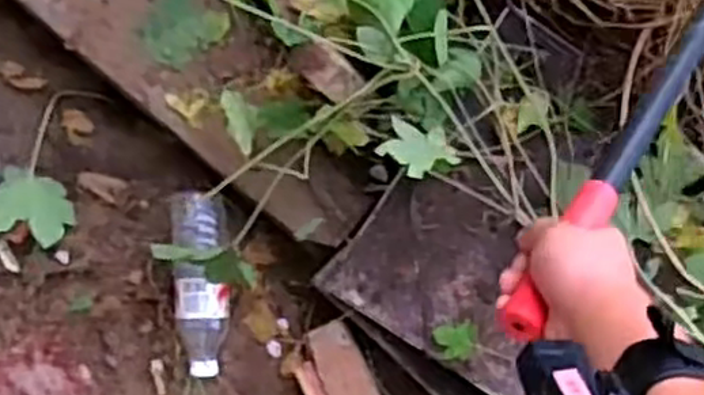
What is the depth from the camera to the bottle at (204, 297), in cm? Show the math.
Edges: (199, 192), (202, 378)
True size parallel to the image plane ≈ 22.8 cm
Size in the image = sqrt((202 - 199)^2 + (378 - 192)^2) = 186 px
Focal length ≈ 910 px
Depth = focal length * true size / size in the image = 910 * 22.8 / 186 = 111.5 cm
